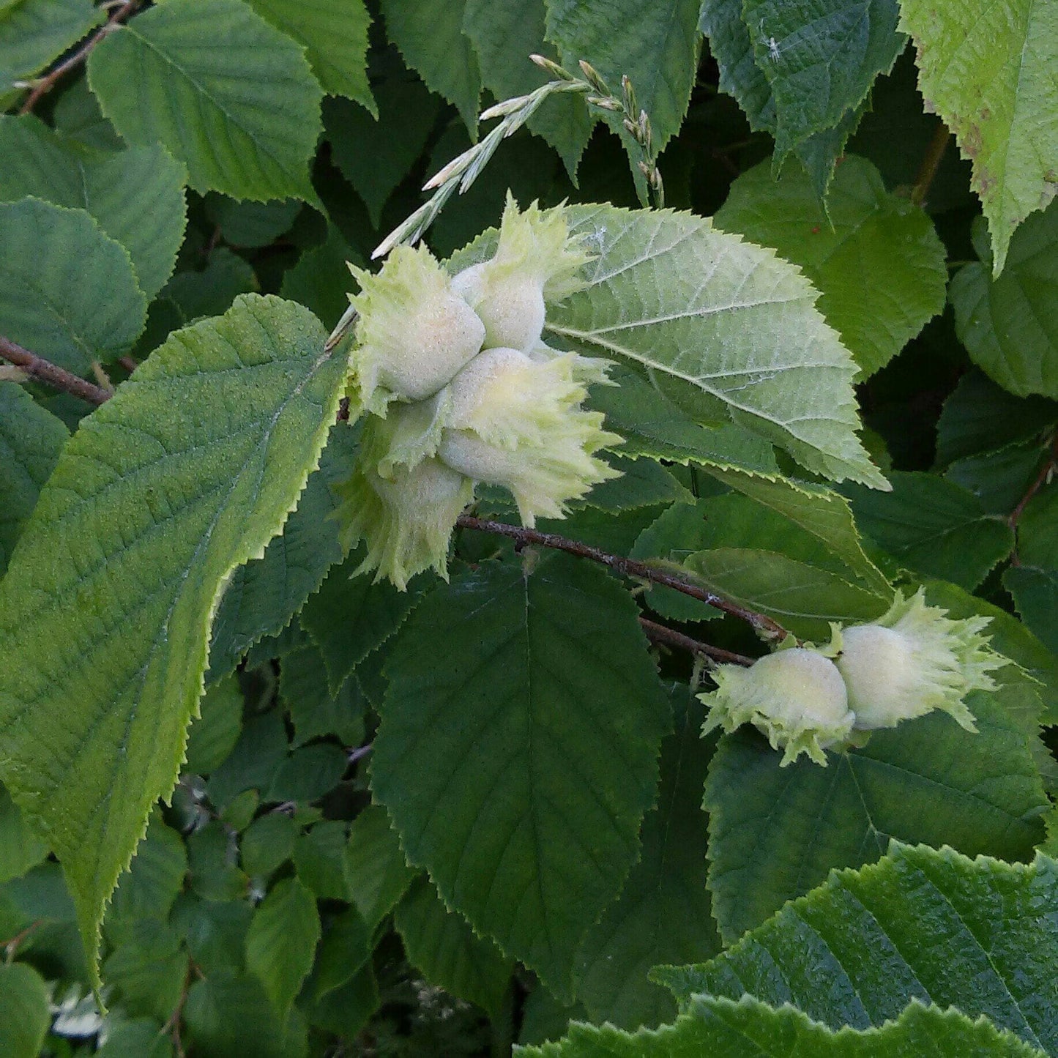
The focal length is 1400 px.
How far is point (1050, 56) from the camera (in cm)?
27.6
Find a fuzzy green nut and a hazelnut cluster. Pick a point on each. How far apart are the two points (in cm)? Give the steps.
Fuzzy green nut: pixel (526, 430), depth ~ 22.3 cm
Hazelnut cluster: pixel (468, 392), depth ~ 22.8 cm
Gap across the image ~ 1.1 cm
Depth gap = 22.8 - 22.3 = 0.5 cm
Straight-line distance = sqrt(gap across the image**2 + depth gap**2) = sqrt(1.1**2 + 0.5**2) = 1.2 cm
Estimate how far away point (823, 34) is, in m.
0.334
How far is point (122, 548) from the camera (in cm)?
22.9
